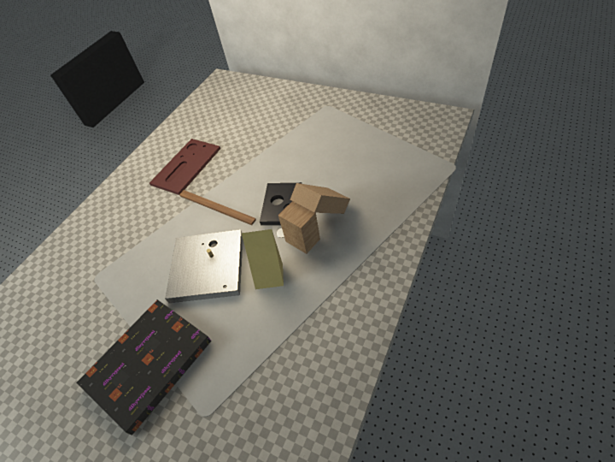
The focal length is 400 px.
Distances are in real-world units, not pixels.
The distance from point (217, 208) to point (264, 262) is 8.8 inches.
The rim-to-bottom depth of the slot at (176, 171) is 0.2 inches.
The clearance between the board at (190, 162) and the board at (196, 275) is 5.6 inches.
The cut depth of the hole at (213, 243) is 0.4 inches.
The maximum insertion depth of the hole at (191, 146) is 0.2 inches.
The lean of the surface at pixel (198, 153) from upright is 88°.
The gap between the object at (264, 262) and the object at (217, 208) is 4.2 inches.
